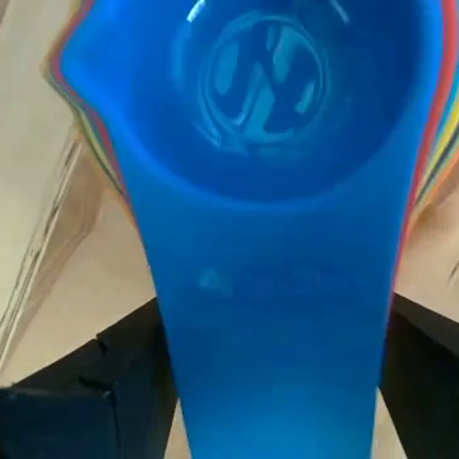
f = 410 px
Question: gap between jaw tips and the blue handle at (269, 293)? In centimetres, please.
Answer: approximately 3.8 cm

